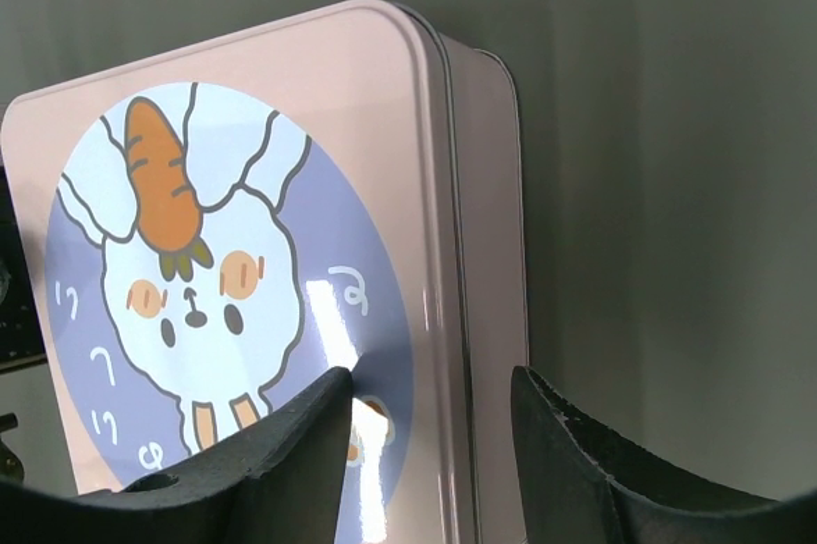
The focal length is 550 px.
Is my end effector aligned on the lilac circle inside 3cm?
No.
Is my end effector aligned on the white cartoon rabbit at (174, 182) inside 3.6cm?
No.
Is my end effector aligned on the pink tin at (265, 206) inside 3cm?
No.
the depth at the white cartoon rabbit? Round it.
Around 17cm.
